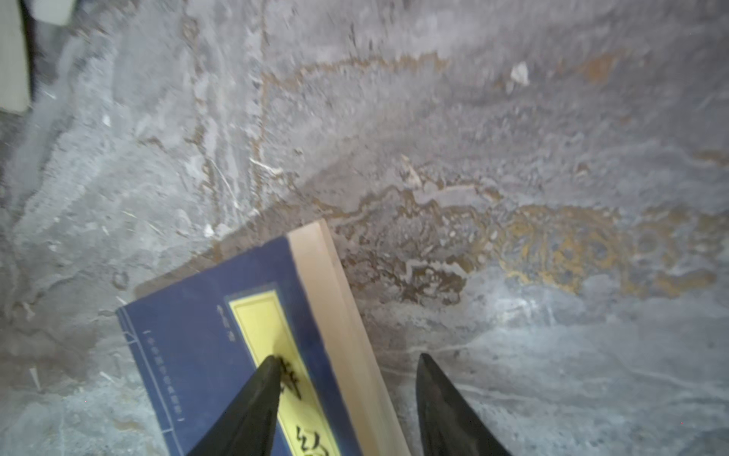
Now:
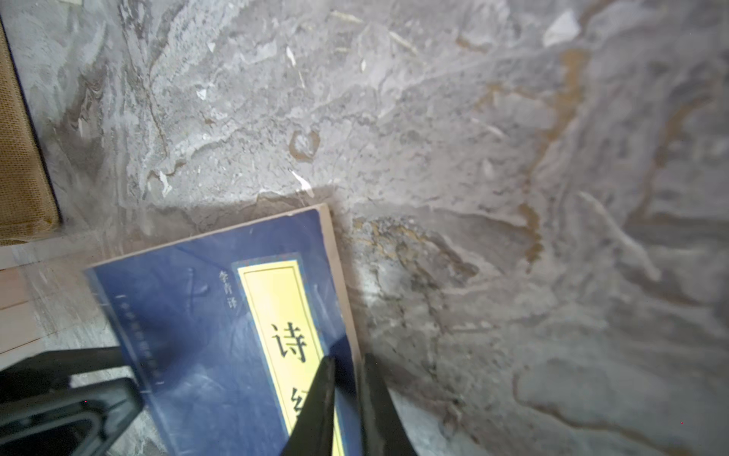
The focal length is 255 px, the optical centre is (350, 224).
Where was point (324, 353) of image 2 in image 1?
moved
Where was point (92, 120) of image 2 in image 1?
out of view
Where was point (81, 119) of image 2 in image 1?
out of view
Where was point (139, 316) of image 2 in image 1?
moved
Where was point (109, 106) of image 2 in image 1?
out of view
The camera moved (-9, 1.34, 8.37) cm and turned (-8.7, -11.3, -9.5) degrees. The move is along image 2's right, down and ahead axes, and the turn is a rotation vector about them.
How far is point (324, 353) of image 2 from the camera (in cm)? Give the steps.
In image 1: it moved, so can't triangulate
Depth by eye ≈ 9.2 cm
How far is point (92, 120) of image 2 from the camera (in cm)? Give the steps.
In image 1: out of view, so can't triangulate
Depth by eye ≈ 18.5 cm
